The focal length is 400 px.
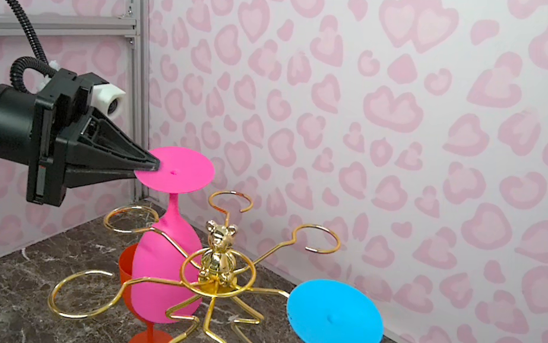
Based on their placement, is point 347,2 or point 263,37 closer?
point 347,2

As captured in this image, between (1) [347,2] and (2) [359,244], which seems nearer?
(1) [347,2]

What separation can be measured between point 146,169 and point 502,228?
1.747 feet

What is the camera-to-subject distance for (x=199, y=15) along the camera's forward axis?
0.849 meters

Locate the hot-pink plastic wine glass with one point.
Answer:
(164, 270)

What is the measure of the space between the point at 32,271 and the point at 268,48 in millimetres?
592

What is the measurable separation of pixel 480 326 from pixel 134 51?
2.898 ft

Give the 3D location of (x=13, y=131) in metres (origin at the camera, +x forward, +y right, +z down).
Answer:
(0.335, -0.214, -0.030)

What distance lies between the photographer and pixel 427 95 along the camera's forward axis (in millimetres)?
630

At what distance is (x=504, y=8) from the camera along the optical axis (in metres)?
0.549

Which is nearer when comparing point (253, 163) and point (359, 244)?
point (359, 244)

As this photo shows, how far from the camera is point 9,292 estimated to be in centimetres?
69.3

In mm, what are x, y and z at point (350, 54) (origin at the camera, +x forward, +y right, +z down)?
(688, 132, -184)

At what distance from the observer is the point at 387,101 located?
667 mm

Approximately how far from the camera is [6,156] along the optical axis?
34.6 centimetres

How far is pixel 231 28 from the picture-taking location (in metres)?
0.812

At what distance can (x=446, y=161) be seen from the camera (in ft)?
2.079

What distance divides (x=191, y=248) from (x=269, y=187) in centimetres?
43.8
